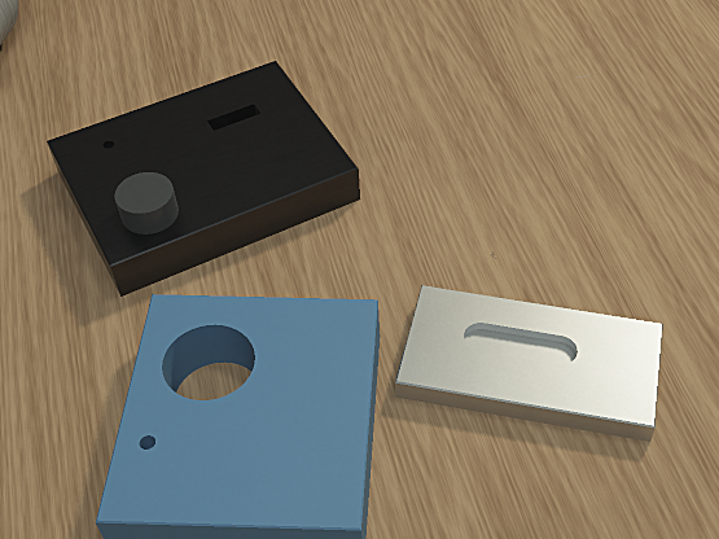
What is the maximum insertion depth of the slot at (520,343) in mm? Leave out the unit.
4
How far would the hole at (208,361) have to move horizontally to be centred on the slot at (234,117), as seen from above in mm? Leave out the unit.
118
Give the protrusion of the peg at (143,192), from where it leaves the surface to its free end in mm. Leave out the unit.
11
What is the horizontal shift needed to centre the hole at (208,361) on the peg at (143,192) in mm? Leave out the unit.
73
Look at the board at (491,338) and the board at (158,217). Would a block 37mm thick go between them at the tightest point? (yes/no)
yes
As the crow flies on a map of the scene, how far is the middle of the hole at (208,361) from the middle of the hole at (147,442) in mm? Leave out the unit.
32
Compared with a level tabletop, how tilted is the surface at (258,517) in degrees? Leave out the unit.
0
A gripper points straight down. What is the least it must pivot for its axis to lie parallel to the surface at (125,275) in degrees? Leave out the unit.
0
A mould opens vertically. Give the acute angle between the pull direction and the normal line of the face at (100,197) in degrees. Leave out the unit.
0
